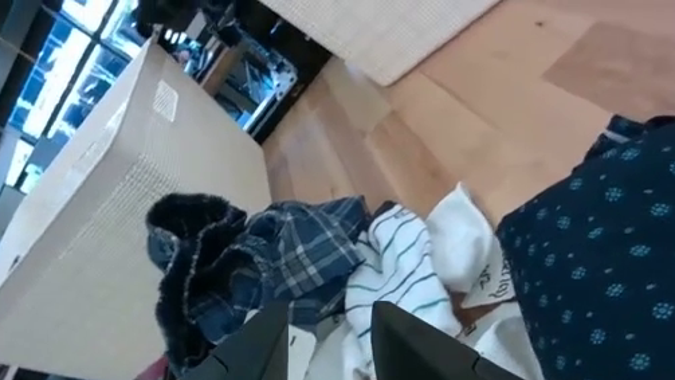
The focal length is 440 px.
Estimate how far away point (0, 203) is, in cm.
421.4
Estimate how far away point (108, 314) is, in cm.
49.5
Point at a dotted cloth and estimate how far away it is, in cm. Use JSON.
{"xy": [608, 241], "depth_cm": 14.6}
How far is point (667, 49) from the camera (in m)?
0.237
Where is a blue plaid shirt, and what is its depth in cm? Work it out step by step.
Location: (239, 262)
Edges: (161, 281), (344, 285)
Apparent size = √((344 − 161)² + (285 − 281)²) = 183 px
Real size ≈ 13.1 cm
Depth = focal length × real size / apparent size = 440 × 13.1 / 183 = 31.5 cm
